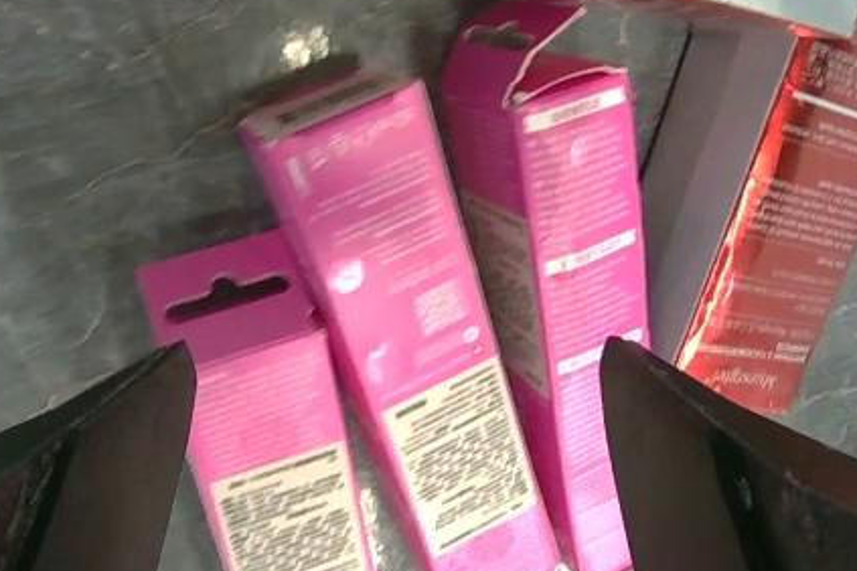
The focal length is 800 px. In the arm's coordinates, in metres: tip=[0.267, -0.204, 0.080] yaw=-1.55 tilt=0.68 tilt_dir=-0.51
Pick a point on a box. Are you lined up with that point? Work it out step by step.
Box: at (345, 150)
Spot straight below the gripper: (334, 297)
Error right in the image ≈ 0.004 m
Error up in the image ≈ 0.034 m
Image right, in the arm's axes = (cos(yaw), sin(yaw)) = (cos(-1.55), sin(-1.55)) = (0.021, -1.000)
Image up, in the arm's axes = (-sin(yaw), cos(yaw)) = (1.000, 0.021)
Move = error right · image right + error up · image up = 0.004 · (0.021, -1.000) + 0.034 · (1.000, 0.021) = (0.034, -0.003) m
Goal = tip + move = (0.267, -0.204) + (0.034, -0.003) = (0.301, -0.207) m
Distance to move = √(0.034² + (-0.003)²) = 0.034 m
Lined up (within 0.02 m)? 0.034 ≥ 0.02, so no
